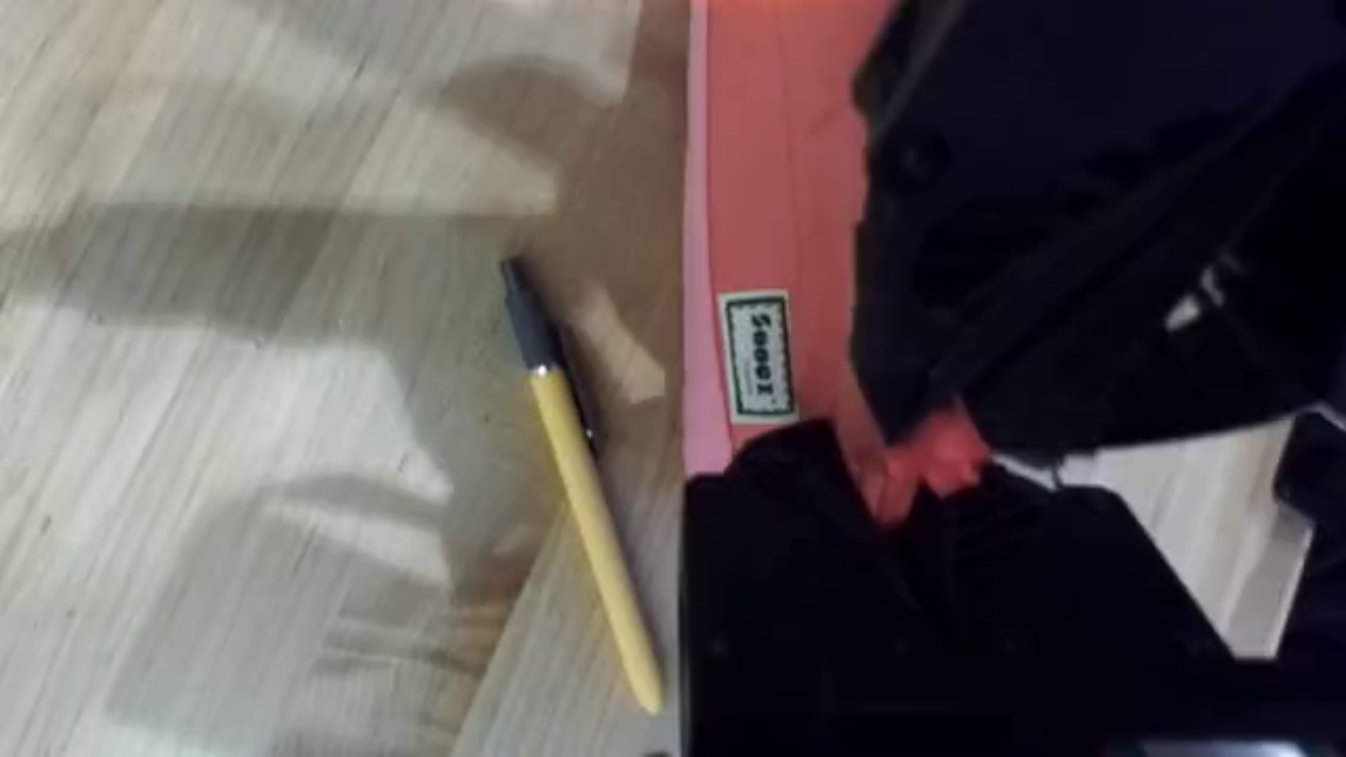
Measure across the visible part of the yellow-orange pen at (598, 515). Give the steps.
Real size ≈ 14.8 cm
Edges: (516, 257), (661, 710)
Size in the image = sqrt((661 - 516)^2 + (710 - 257)^2) = 476 px
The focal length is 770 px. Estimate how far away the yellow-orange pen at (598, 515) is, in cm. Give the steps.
Depth = focal length * real size / size in the image = 770 * 14.8 / 476 = 23.9 cm
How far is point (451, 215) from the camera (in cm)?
21.8
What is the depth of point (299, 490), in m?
0.206
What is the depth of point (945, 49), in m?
0.107
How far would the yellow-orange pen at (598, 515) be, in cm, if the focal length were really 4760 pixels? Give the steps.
Depth = focal length * real size / size in the image = 4760 * 14.8 / 476 = 148.0 cm
